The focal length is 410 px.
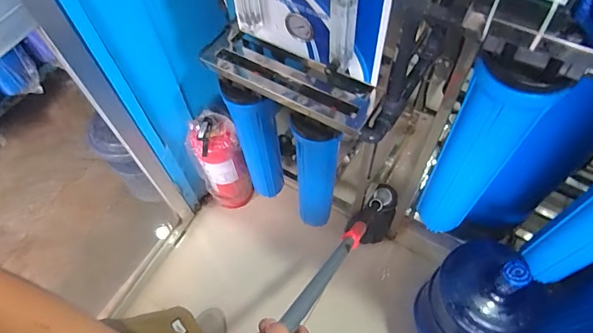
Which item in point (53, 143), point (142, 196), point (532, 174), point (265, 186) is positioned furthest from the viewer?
point (53, 143)

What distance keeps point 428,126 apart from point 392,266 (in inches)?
21.97

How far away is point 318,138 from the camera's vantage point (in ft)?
2.85

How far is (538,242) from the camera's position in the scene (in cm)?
84.0

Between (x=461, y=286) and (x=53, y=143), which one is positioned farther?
(x=53, y=143)

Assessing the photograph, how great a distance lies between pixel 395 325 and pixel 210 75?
3.157ft

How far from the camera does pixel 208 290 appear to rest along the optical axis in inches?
59.02

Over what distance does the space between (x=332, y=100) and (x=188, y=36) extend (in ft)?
1.37

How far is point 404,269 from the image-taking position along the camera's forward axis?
1373 mm

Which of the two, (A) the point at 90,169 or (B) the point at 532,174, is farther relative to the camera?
(A) the point at 90,169

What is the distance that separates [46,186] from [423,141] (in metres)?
1.45

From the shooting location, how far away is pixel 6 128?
163.8cm

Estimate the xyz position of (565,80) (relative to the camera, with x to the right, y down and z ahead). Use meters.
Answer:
(0.346, -0.110, 0.526)

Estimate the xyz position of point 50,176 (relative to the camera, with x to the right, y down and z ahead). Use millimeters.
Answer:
(-943, 38, 1566)

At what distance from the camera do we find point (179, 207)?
136.4 centimetres

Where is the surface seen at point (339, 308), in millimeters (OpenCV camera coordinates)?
(148, 482, 1392)

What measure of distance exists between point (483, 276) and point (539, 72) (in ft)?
1.96

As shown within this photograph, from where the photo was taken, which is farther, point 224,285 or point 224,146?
point 224,285

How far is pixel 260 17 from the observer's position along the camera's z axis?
2.756 feet

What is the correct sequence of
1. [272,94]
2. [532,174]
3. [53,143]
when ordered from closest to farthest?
1. [272,94]
2. [532,174]
3. [53,143]

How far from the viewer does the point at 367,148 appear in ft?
5.00

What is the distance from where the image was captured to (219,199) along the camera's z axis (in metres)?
1.43

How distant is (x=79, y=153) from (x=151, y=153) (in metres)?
0.65
